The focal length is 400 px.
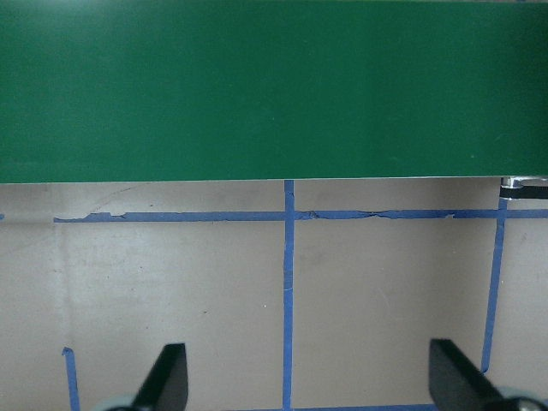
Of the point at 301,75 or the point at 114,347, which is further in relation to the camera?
the point at 114,347

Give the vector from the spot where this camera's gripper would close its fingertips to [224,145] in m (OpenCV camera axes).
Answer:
(-0.058, -0.109, 0.181)

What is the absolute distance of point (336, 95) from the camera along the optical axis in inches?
13.33

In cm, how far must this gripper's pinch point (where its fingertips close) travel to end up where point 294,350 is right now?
31.6

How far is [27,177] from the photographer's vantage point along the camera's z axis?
338mm

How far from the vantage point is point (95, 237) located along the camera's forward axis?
421 millimetres

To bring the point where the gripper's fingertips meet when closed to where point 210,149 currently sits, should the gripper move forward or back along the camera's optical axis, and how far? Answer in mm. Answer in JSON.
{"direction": "forward", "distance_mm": 181}

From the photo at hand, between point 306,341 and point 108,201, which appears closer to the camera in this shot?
point 108,201

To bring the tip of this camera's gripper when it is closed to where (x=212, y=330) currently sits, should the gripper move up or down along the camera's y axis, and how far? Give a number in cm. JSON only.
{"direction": "down", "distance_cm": 8.4}

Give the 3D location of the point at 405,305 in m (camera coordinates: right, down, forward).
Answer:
(0.144, 0.117, 0.452)

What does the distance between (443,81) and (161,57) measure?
0.789ft

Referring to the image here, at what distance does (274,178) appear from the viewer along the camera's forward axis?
1.139 ft

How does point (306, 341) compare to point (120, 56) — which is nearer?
point (120, 56)

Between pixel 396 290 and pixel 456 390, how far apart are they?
33.7 cm

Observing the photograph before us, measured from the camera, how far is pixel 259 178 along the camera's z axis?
0.347 metres

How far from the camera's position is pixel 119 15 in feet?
1.048

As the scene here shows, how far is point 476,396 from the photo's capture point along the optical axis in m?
0.111

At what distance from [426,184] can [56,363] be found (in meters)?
0.458

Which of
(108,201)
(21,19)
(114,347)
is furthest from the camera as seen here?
(114,347)

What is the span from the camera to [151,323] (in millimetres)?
441

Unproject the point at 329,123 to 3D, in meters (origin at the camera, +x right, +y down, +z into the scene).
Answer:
(0.043, -0.068, 0.342)

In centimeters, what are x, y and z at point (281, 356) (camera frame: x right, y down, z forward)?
(0.3, 17.7, 45.6)

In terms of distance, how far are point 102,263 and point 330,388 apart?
29.7 centimetres

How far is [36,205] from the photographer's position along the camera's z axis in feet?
1.351

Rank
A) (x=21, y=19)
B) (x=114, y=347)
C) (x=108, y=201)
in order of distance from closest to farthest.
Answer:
(x=21, y=19) < (x=108, y=201) < (x=114, y=347)

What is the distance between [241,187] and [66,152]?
0.165 meters

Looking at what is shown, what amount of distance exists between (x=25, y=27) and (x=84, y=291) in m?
0.264
